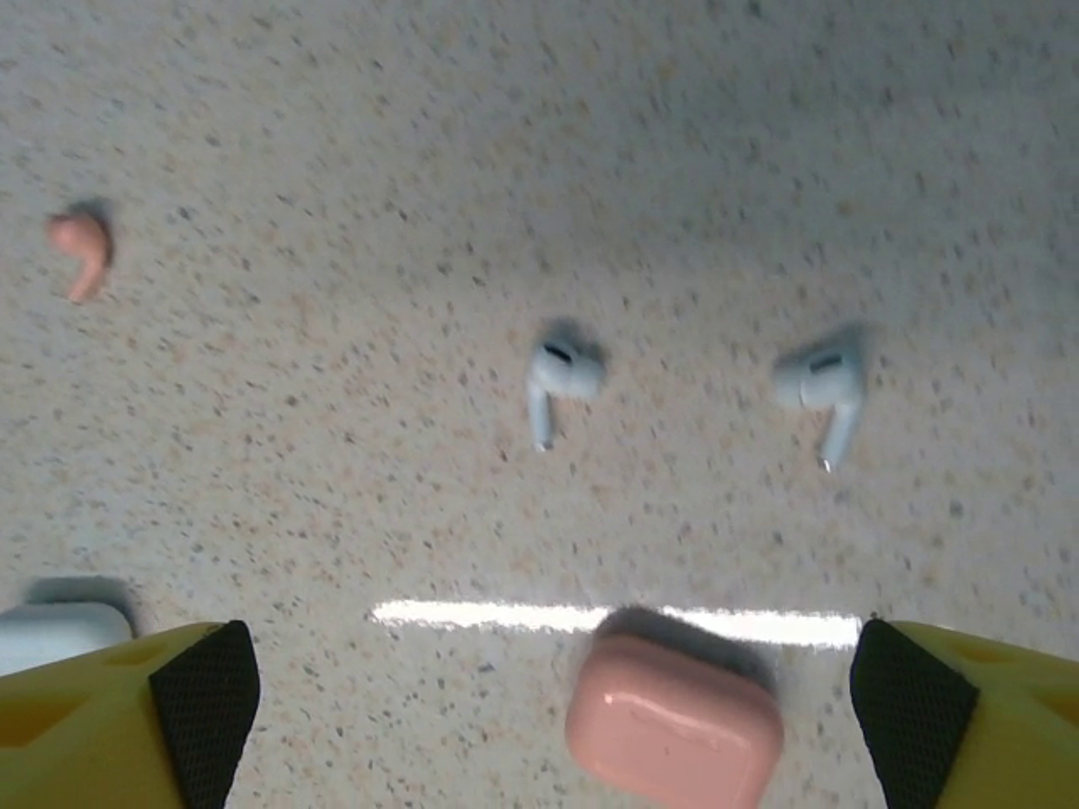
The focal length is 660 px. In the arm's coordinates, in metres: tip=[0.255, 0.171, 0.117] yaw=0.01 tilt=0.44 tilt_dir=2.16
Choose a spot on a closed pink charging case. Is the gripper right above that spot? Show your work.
Closed pink charging case: at (675, 717)
Going straight down, the gripper lands at: (641, 493)
Offset right in the image: about 0.011 m
Offset up in the image: about -0.058 m
Image right, in the arm's axes = (cos(yaw), sin(yaw)) = (cos(0.01), sin(0.01)) = (1.000, 0.010)
Image up, in the arm's axes = (-sin(yaw), cos(yaw)) = (-0.010, 1.000)
Move = offset right * image right + offset up * image up = 0.011 * (1.000, 0.010) + (-0.058) * (-0.010, 1.000) = (0.012, -0.058) m
Goal = tip + move = (0.255, 0.171) + (0.012, -0.058) = (0.267, 0.113) m
Length of the move = sqrt(0.012^2 + (-0.058)^2) = 0.059 m
Lined up (within 0.02 m)? 0.059 >= 0.02, so no
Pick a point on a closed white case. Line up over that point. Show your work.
Closed white case: at (59, 632)
Going straight down, the gripper lands at: (641, 493)
Offset right in the image: about -0.216 m
Offset up in the image: about -0.061 m
Image right, in the arm's axes = (cos(yaw), sin(yaw)) = (cos(0.01), sin(0.01)) = (1.000, 0.010)
Image up, in the arm's axes = (-sin(yaw), cos(yaw)) = (-0.010, 1.000)
Move = offset right * image right + offset up * image up = -0.216 * (1.000, 0.010) + (-0.061) * (-0.010, 1.000) = (-0.215, -0.063) m
Goal = tip + move = (0.255, 0.171) + (-0.215, -0.063) = (0.040, 0.108) m
Length of the move = sqrt((-0.215)^2 + (-0.063)^2) = 0.224 m
Lined up before moving (within 0.02 m)? 0.224 >= 0.02, so no
